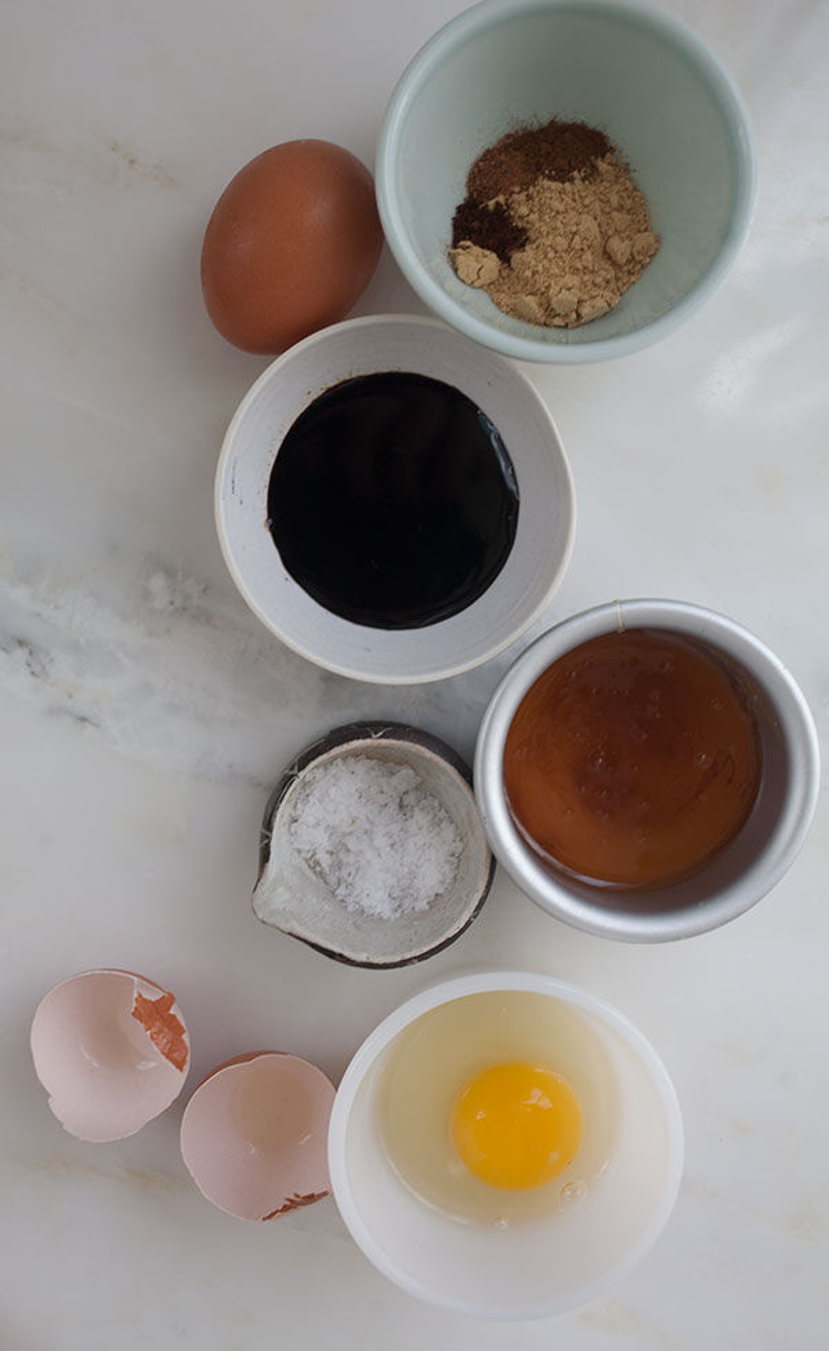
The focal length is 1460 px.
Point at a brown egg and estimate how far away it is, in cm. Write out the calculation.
Position in the image: (290, 246)
Edge pixels: (235, 346), (340, 147)
Size in pixels = √((340 - 235)² + (346 - 147)²) = 225 px
Actual size ≈ 5.4 cm
Distance = focal length · actual size / size in pixels = 1460 · 5.4 / 225 = 35.0 cm
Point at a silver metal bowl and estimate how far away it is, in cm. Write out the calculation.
Position in the image: (732, 862)
Edge pixels: (520, 887), (799, 691)
Size in pixels = √((799 - 520)² + (887 - 691)²) = 341 px
Actual size ≈ 7.9 cm
Distance = focal length · actual size / size in pixels = 1460 · 7.9 / 341 = 33.8 cm
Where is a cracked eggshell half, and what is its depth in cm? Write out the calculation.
Position in the image: (109, 1053)
Edge pixels: (107, 1140), (109, 970)
Size in pixels = √((109 - 107)² + (1140 - 970)²) = 170 px
Actual size ≈ 4.5 cm
Distance = focal length · actual size / size in pixels = 1460 · 4.5 / 170 = 38.6 cm
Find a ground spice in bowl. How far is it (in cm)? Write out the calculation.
Position in the image: (551, 224)
Edge pixels: (538, 127), (565, 326)
Size in pixels = √((565 - 538)² + (326 - 127)²) = 201 px
Actual size ≈ 5.0 cm
Distance = focal length · actual size / size in pixels = 1460 · 5.0 / 201 = 36.3 cm
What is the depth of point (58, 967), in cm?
40.3
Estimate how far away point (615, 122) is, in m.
0.367
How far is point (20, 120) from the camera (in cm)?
38.6
